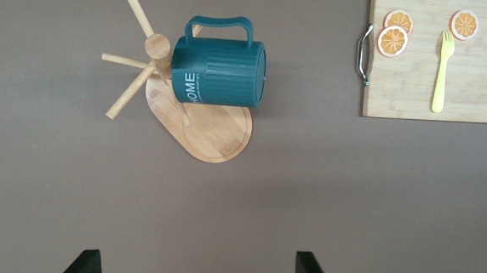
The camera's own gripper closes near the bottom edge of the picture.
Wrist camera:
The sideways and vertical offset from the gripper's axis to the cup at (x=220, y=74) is 1.2 cm right and 12.3 cm up.
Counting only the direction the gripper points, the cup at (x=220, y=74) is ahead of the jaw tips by 20.7 cm.
